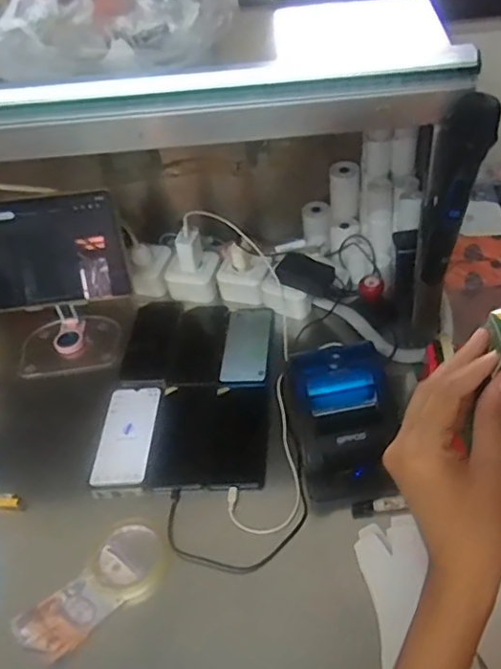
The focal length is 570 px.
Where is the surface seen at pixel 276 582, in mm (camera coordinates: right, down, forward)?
(31, 284, 650)

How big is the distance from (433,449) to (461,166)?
39.0 centimetres

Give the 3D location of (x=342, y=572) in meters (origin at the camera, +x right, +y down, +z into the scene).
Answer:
(0.106, 0.272, 0.640)

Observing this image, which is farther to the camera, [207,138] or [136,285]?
[136,285]

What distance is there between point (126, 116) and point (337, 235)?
0.439 meters

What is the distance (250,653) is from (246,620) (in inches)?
1.47

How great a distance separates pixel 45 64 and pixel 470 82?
457 mm

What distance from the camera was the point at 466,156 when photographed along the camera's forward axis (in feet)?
1.923

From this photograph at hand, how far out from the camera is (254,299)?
3.184 ft

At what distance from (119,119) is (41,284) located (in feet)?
1.276

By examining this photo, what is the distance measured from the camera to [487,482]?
0.309m

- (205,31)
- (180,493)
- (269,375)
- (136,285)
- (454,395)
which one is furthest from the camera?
(136,285)

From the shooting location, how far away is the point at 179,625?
2.219 feet

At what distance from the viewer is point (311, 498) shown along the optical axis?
71.3 centimetres

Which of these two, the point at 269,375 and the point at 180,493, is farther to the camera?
the point at 269,375

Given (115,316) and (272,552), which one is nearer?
(272,552)

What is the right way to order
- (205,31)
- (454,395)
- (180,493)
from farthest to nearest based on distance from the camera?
(180,493)
(205,31)
(454,395)

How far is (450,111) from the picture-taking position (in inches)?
22.69

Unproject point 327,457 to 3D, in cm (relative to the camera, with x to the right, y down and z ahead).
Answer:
(9.4, 14.9, 68.1)

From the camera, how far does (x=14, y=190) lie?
85.8 centimetres

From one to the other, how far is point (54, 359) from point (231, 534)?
49.4cm

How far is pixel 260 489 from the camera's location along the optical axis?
2.409 ft

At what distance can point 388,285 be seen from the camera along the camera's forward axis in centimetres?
91.2
